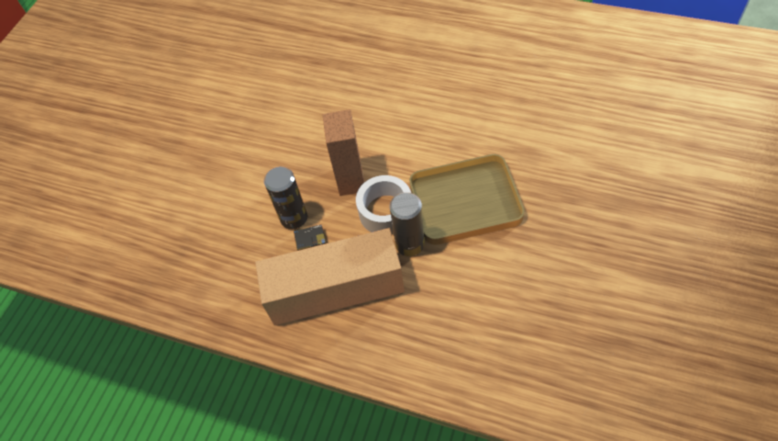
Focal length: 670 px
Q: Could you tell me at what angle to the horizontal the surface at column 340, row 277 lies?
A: ~0 degrees
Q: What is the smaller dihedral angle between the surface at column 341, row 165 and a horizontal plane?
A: ~90 degrees
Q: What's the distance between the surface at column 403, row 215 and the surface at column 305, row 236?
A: ~22 cm
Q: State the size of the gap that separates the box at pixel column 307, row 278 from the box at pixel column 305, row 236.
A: ~4 cm
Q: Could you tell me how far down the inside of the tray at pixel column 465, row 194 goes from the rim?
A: ~2 cm
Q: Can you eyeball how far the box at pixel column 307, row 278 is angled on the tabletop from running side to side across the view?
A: ~14 degrees
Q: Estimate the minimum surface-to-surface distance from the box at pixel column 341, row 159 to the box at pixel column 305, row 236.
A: ~8 cm
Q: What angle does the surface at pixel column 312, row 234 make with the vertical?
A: ~90 degrees
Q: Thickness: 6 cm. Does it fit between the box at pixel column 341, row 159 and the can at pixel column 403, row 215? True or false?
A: true
